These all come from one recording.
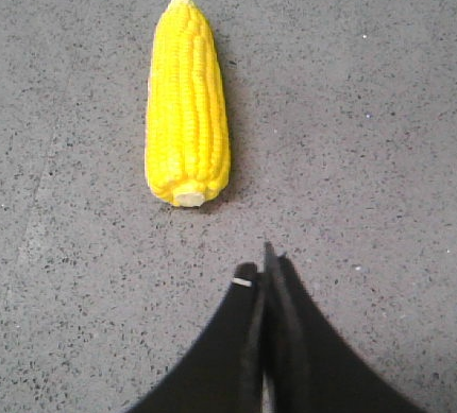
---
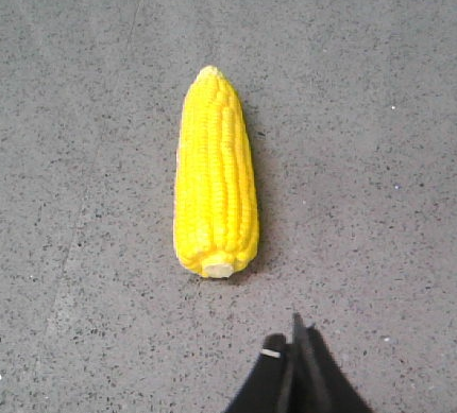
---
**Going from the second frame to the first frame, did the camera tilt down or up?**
down

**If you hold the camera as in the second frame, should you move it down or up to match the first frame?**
down

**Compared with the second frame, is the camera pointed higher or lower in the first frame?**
lower

